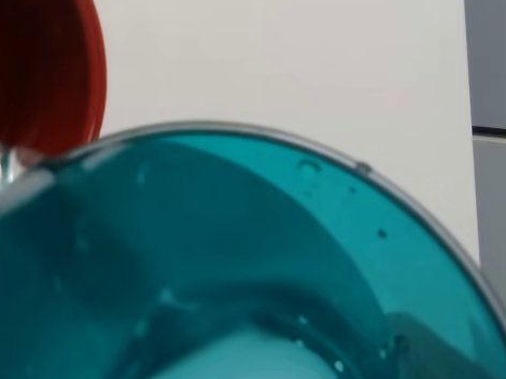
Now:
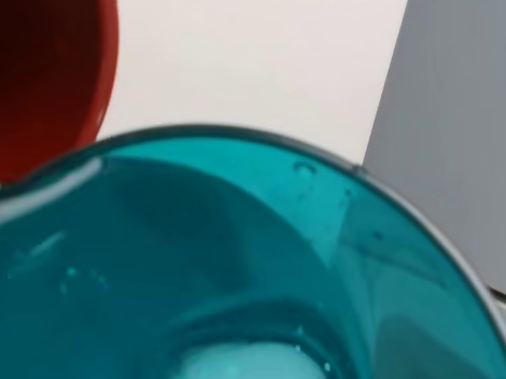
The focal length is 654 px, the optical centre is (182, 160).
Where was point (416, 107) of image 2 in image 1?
out of view
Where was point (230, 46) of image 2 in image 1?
out of view
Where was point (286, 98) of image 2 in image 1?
[354, 18]
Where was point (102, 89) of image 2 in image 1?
[96, 54]
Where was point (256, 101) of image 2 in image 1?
[322, 32]
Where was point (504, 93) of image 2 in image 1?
out of view
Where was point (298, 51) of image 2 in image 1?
out of view
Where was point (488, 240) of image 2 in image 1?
out of view
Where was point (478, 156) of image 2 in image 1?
out of view
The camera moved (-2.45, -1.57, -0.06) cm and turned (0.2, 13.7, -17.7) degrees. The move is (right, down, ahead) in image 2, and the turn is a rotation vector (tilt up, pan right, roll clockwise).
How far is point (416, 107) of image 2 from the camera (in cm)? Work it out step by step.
Same point in image 1: out of view, so can't triangulate
Depth: about 44.9 cm
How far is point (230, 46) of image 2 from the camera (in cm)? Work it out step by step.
Same point in image 1: out of view, so can't triangulate
Depth: about 24.6 cm
